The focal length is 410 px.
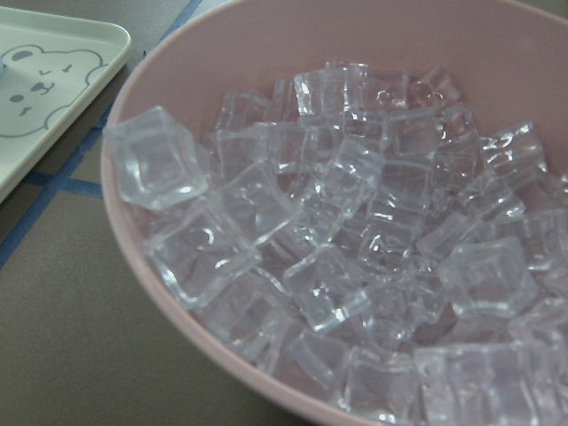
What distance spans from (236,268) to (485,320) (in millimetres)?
80

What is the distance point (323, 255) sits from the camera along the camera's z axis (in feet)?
0.45

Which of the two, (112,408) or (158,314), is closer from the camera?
(112,408)

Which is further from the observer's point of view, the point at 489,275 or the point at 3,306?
the point at 3,306

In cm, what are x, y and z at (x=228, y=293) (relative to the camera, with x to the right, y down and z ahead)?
(-1.8, 2.4, 12.9)

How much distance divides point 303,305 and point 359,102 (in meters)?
0.13

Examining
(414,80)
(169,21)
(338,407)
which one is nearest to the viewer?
(338,407)

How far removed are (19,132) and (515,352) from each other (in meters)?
0.30

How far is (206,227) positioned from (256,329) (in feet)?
0.12

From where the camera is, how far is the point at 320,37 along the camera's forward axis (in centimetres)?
21.3

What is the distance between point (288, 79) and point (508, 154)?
0.12 m

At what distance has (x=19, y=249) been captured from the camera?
21.6 cm

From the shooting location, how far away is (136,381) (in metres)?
0.18

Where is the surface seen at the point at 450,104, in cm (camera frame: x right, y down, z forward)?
(8.6, -5.8, 21.4)

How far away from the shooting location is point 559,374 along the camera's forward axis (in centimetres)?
11.4

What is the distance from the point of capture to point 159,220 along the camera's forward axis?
0.14 meters

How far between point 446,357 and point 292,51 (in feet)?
0.56

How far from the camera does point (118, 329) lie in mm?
191

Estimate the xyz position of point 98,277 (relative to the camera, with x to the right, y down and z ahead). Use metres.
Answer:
(-0.094, 0.031, 0.207)

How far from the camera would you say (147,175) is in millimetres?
135

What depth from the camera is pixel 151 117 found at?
0.14m

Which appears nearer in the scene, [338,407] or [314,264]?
[338,407]

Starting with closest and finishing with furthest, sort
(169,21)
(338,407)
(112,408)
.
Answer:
(338,407), (112,408), (169,21)
